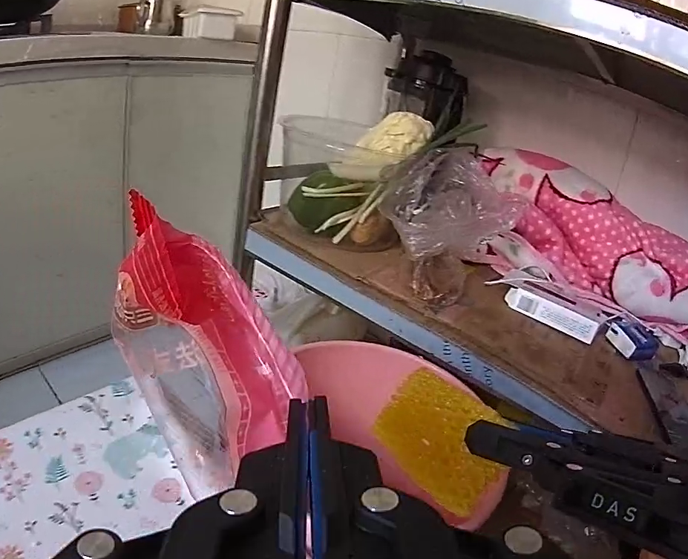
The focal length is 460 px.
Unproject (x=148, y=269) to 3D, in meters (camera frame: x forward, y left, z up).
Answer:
(0.142, 0.065, 0.004)

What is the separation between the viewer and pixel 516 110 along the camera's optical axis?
0.758 m

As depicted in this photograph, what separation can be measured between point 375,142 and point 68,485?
55.1 centimetres

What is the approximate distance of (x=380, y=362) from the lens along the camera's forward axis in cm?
44.3

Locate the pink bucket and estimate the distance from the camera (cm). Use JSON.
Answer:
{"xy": [355, 378], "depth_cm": 44.7}

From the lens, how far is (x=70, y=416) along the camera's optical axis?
1.009 feet

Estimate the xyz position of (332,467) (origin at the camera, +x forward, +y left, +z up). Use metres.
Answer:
(0.092, 0.002, -0.040)

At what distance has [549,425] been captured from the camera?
0.458 metres

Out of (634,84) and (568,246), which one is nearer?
(634,84)

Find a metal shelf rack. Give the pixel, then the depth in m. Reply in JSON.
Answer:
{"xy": [460, 298], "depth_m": 0.561}

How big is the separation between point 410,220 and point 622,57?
12.96 inches

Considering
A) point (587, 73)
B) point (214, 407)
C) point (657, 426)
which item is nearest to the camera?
point (214, 407)

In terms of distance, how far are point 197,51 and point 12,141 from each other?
47.6cm

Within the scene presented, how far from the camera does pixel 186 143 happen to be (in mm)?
1052

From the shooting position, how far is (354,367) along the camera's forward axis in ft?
1.452

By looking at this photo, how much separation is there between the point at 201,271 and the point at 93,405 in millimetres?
259

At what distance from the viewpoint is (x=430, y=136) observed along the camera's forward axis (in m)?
0.618

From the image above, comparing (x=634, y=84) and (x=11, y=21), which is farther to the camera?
(x=11, y=21)

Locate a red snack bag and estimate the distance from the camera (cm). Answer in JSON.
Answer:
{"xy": [193, 342], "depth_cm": 14.7}

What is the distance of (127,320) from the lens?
146mm
